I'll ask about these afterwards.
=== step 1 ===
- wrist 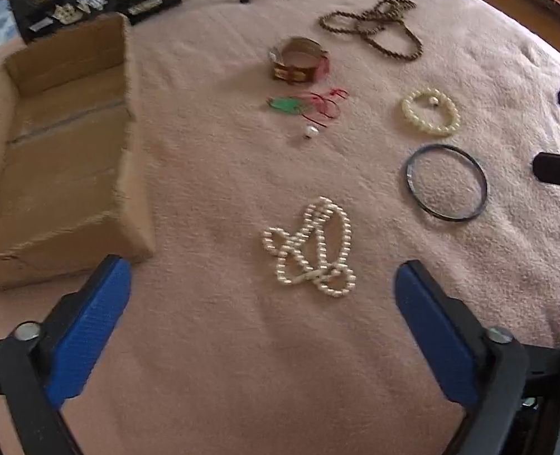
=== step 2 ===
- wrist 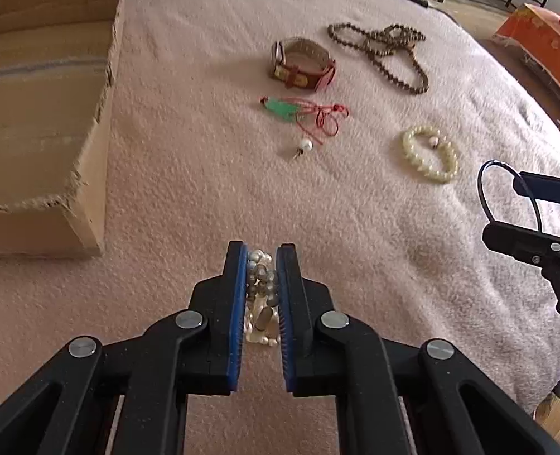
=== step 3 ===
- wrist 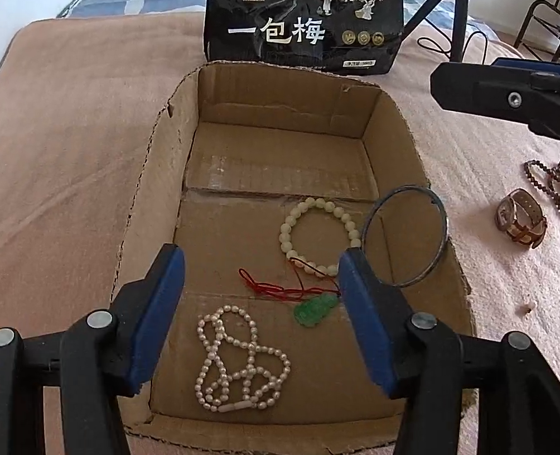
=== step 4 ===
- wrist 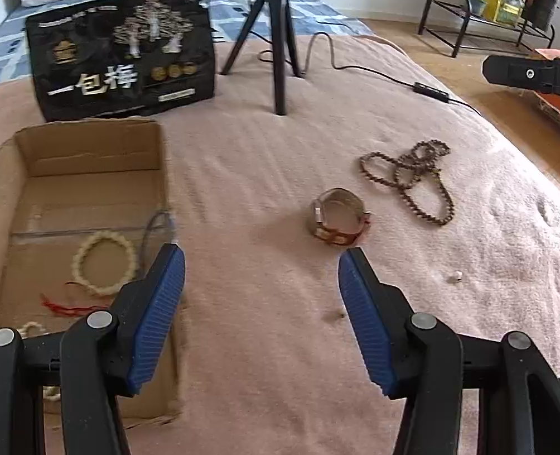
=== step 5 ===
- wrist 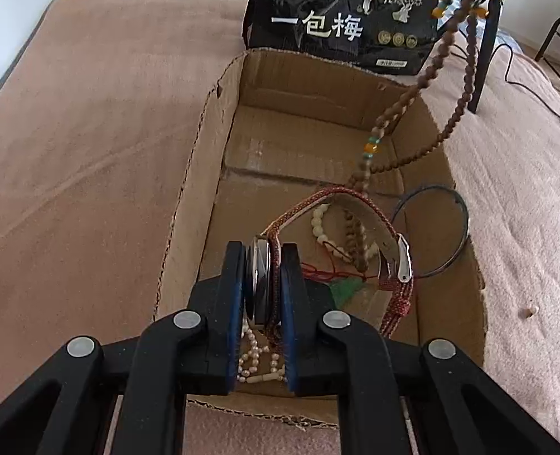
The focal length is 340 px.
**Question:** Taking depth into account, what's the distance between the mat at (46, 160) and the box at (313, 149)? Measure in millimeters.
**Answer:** About 230 millimeters

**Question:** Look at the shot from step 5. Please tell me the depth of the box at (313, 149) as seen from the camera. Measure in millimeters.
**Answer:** About 288 millimeters

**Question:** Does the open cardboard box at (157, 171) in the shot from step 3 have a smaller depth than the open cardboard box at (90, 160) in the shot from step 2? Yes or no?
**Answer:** No

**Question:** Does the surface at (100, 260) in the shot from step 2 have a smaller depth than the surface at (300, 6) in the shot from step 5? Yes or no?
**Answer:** Yes

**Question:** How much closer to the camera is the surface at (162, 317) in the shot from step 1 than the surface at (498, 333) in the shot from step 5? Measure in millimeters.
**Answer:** 36 millimeters

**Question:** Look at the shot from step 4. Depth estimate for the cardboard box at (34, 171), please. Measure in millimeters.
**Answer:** About 290 millimeters

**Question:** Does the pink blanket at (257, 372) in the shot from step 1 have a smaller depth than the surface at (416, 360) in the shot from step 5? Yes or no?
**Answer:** No

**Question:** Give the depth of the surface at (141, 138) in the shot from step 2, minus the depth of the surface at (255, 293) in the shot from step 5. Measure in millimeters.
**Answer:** 100 millimeters

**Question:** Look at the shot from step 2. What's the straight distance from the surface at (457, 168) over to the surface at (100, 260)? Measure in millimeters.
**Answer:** About 269 millimeters

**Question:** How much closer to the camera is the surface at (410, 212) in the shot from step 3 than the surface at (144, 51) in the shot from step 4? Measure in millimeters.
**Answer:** 124 millimeters

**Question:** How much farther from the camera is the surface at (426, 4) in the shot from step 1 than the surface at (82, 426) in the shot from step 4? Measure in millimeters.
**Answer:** 327 millimeters

